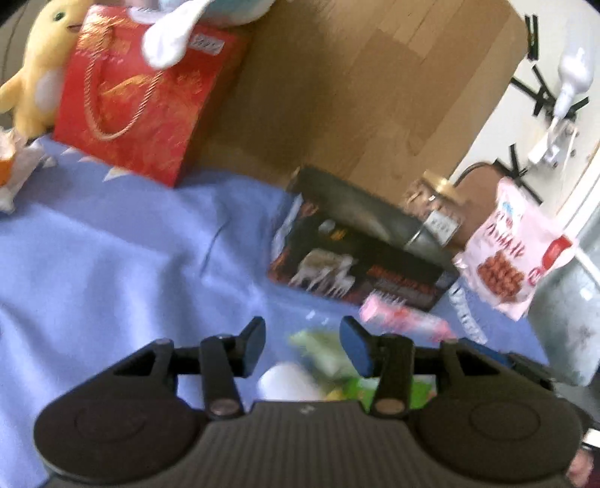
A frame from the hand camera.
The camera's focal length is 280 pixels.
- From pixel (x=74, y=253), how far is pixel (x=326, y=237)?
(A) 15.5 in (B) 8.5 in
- B
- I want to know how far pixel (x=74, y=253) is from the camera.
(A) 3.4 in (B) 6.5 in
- B
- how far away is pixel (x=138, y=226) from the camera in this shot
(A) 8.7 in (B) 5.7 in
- A
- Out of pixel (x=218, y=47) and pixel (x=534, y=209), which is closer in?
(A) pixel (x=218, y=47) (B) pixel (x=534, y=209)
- A
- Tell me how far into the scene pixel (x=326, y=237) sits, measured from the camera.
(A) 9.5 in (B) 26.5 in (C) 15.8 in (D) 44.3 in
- A
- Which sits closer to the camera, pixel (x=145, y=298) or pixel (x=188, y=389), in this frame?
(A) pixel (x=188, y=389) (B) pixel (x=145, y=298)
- A
